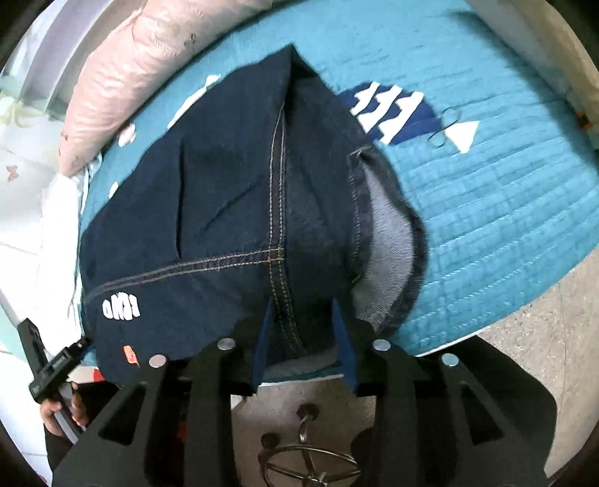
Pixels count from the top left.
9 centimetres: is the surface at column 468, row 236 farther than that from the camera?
yes

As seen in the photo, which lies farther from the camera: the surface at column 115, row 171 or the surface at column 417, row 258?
the surface at column 115, row 171

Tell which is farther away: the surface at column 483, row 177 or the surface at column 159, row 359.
the surface at column 483, row 177

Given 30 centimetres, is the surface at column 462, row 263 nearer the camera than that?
yes

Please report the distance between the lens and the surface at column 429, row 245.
14.0 centimetres

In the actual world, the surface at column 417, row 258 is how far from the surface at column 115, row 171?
59.5 centimetres

